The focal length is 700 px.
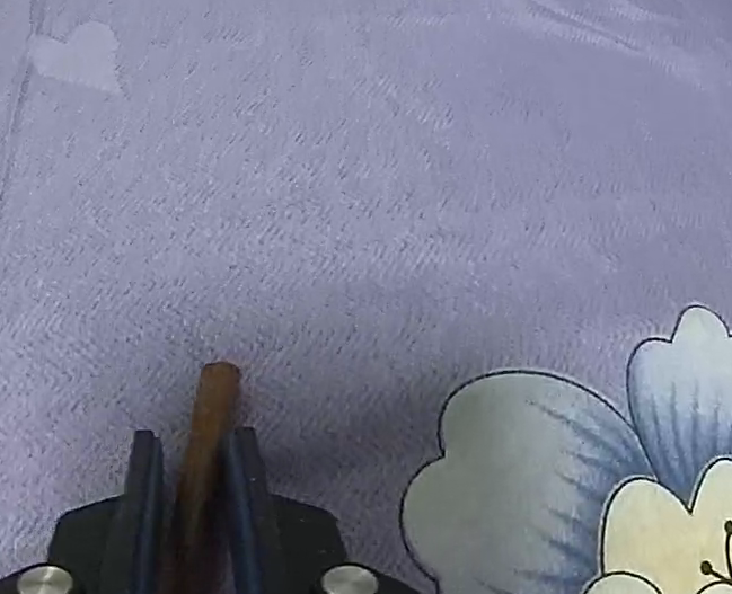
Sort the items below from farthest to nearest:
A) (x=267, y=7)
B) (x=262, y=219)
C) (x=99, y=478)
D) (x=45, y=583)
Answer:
(x=267, y=7) → (x=262, y=219) → (x=99, y=478) → (x=45, y=583)

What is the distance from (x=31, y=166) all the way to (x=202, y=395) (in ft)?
0.276

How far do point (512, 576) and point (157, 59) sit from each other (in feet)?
0.550

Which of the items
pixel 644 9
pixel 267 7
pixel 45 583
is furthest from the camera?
pixel 644 9

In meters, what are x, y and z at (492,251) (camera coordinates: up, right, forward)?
(0.010, 0.030, 0.162)

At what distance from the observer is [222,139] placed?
0.174 m

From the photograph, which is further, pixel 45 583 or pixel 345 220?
pixel 345 220

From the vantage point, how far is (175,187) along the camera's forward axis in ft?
0.538

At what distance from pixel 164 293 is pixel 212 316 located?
13mm

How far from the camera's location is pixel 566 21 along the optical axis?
0.721 feet

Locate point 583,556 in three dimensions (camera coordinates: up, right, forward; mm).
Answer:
(-49, 45, 124)

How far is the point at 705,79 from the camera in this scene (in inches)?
8.38

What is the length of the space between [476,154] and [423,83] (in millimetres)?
30

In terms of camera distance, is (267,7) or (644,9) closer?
(267,7)

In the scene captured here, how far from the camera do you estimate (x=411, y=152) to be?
0.581ft

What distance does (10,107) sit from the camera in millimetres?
176

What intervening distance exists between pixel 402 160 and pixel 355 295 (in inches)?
1.70

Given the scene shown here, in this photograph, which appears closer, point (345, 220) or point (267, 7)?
point (345, 220)

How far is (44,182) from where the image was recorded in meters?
0.161

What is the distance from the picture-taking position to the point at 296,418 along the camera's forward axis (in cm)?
13.4

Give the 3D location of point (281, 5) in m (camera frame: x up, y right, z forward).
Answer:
(0.095, -0.024, 0.211)

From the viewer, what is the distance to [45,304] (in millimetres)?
142

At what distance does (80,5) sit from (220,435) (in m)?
0.164
